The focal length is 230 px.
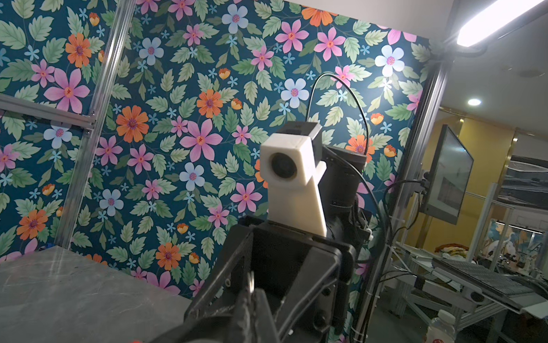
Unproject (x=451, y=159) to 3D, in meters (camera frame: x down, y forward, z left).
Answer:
(-0.028, 0.641, -0.452)

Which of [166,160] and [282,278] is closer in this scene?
[282,278]

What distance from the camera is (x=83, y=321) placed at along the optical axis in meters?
0.483

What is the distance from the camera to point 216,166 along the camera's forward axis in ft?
2.453

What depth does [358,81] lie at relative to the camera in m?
0.738

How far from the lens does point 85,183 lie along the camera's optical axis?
744 mm

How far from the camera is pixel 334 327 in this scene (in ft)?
0.574

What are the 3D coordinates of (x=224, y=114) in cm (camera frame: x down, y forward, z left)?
(-17.3, 74.2, 16.6)

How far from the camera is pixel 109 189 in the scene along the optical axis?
2.460 ft

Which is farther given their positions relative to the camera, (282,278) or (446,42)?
(446,42)

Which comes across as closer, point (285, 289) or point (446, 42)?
point (285, 289)

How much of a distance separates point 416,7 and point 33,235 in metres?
1.397

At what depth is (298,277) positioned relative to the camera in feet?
0.535

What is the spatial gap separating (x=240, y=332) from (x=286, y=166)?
0.113 m

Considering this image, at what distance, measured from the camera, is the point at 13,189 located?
1.810ft

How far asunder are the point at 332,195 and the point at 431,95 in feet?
2.115

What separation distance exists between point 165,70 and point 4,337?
0.715 metres

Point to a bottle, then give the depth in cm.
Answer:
(438, 339), 73.5 cm
